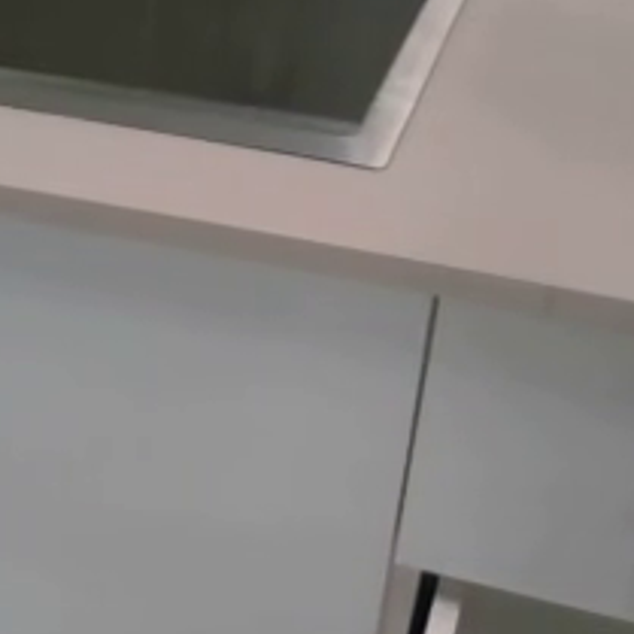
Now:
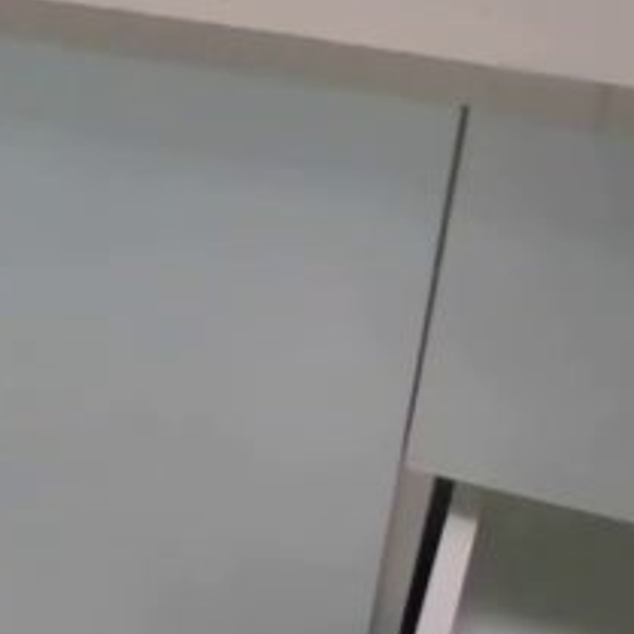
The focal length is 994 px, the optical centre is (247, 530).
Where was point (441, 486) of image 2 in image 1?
[427, 579]
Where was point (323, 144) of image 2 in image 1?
[316, 312]
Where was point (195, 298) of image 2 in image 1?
[207, 423]
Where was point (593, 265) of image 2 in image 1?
[550, 412]
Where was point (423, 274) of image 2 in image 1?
[405, 413]
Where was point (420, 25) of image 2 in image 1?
[397, 226]
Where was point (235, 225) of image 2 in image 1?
[241, 370]
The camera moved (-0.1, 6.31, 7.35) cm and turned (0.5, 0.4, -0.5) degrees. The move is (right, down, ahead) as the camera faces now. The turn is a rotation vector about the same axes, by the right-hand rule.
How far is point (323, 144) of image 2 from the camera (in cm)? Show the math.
In image 1: (316, 312)
Lens distortion: small
With the camera's turn undone = (316, 312) rotated by (-0.5, -0.4, 0.5) degrees = (311, 322)
Parallax in y = 322 - 144 = 178 px
Pixels from centre = 322 - 530 = -208 px
Depth = (focal length × move down - pixels from centre × move ahead) / parallax = (994 × 6.31 - (-208) × 7.35) / 178 = (6272.14 - (-1528.8)) / 178 = 7800.94 / 178 = 43.8 cm
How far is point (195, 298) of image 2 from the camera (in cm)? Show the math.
In image 1: (207, 423)
Lens distortion: small
With the camera's turn undone = (207, 423) rotated by (-0.5, -0.4, 0.5) degrees = (201, 431)
Parallax in y = 431 - 298 = 133 px
Pixels from centre = 431 - 530 = -99 px
Depth = (focal length × move down - pixels from centre × move ahead) / parallax = (994 × 6.31 - (-99) × 7.35) / 133 = (6272.14 - (-727.65)) / 133 = 6999.79 / 133 = 52.6 cm
